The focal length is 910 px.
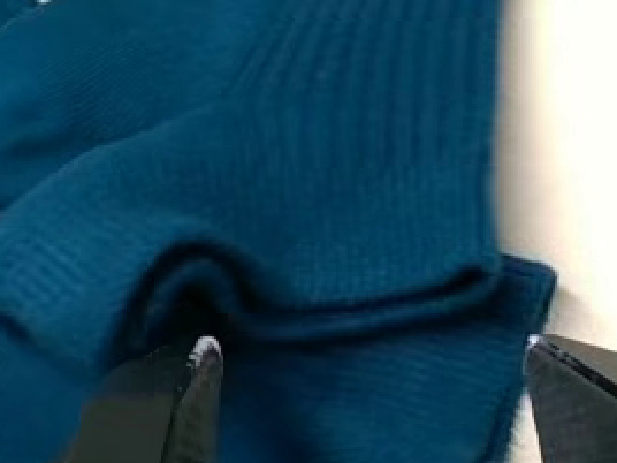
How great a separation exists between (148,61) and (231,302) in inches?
2.08

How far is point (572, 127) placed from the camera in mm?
132

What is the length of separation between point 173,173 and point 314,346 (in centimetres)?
2.9

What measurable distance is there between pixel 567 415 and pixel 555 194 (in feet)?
0.151

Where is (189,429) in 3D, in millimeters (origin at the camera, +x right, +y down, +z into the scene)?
(-10, 18, 78)

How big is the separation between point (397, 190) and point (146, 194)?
0.110 feet

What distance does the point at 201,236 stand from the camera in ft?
0.351

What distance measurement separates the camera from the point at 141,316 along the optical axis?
104 mm

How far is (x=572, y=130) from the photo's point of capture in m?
0.132

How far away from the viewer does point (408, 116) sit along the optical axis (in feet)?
0.429

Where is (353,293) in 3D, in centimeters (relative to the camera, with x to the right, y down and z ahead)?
(0.6, 0.8, 11.3)

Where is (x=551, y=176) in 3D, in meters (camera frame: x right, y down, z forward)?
(0.034, -0.008, 0.128)

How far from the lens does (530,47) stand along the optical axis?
0.142m

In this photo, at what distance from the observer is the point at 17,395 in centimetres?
11.9

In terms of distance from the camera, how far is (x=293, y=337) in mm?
112

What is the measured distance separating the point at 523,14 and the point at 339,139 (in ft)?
0.134

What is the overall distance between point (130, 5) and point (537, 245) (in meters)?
0.082

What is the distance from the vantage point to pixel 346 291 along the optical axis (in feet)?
0.371
